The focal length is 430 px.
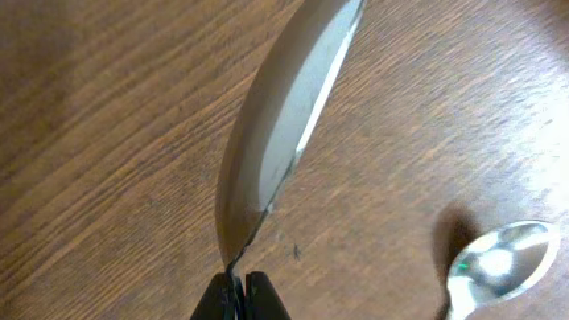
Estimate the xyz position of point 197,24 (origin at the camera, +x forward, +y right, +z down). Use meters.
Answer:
(0.140, -0.029, -0.045)

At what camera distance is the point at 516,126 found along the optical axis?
0.546ft

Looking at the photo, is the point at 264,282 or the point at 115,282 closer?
the point at 264,282

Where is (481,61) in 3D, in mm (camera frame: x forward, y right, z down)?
(162, 71, -36)

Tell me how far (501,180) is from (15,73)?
175mm

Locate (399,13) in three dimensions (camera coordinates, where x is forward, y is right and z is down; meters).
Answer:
(0.154, 0.040, -0.052)

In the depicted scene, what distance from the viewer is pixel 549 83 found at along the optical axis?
6.61 inches

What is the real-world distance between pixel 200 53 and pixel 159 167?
0.041 m

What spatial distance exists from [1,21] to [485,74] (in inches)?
6.61

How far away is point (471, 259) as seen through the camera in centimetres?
16.7

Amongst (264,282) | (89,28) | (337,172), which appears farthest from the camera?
(337,172)

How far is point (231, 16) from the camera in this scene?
5.60 inches

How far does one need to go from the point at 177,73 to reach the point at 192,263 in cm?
6.5

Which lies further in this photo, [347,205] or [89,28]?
[347,205]

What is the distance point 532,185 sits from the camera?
170 mm

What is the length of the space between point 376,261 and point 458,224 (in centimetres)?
3.4

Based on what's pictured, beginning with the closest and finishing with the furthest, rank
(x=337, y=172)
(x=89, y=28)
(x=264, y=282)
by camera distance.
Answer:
(x=264, y=282)
(x=89, y=28)
(x=337, y=172)

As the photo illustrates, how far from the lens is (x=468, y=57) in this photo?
0.526 feet

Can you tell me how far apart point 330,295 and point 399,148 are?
58 millimetres

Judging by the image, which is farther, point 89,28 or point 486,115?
point 486,115

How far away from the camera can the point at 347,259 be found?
6.22 inches

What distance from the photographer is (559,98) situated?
16.9cm

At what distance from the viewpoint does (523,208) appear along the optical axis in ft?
0.558
